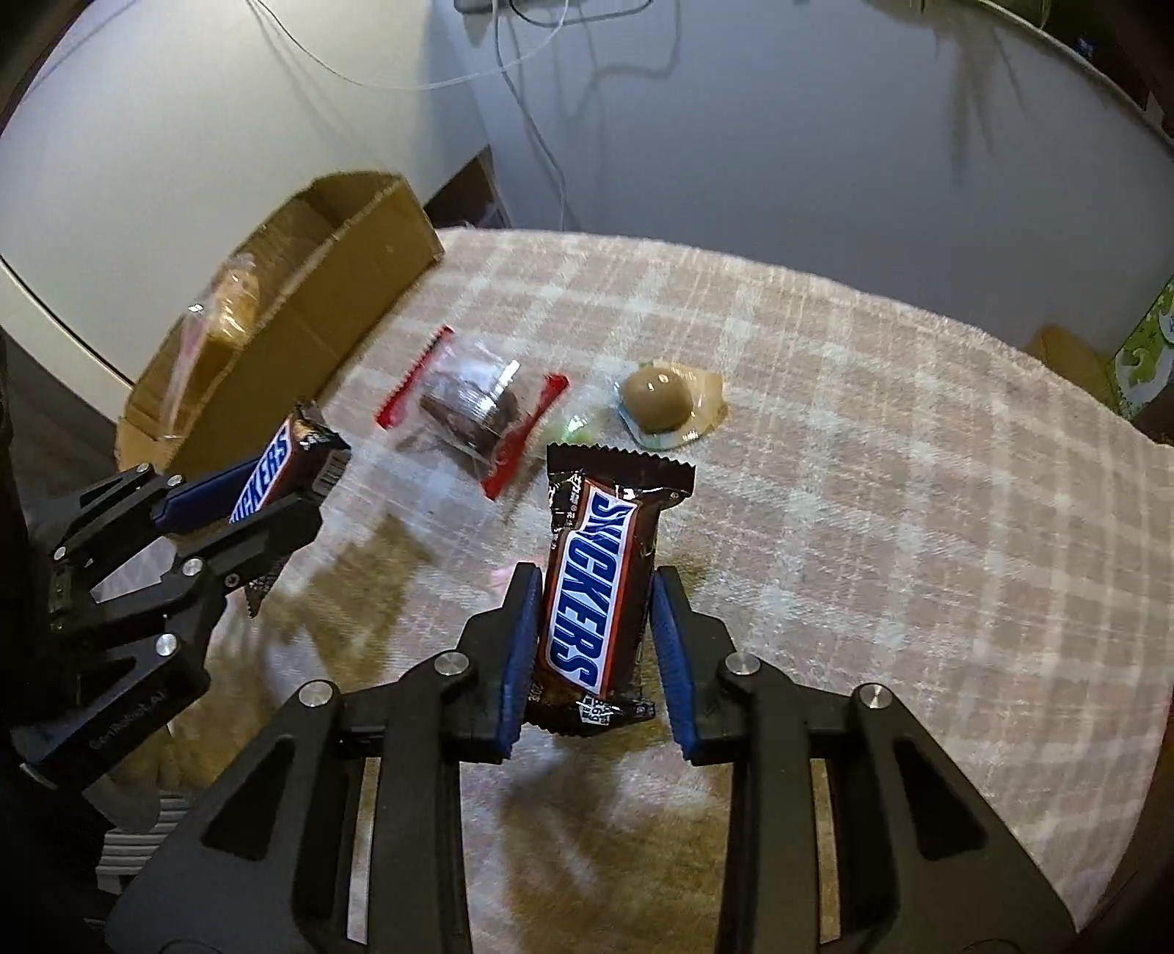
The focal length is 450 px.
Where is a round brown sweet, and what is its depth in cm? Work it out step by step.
Pixel: (658, 398)
Edge pixels: (637, 369), (677, 426)
Size in pixels = √((677 - 637)² + (426 - 369)²) = 70 px
Physical size ≈ 2.8 cm
Depth = focal length × physical size / size in pixels = 450 × 2.8 / 70 = 18.0 cm
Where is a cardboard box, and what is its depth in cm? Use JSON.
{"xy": [336, 256], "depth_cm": 19.6}
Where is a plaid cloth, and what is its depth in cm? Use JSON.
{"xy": [910, 508], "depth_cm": 14.6}
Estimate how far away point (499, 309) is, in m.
0.23
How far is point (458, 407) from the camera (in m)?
0.17
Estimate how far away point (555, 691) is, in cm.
10.8
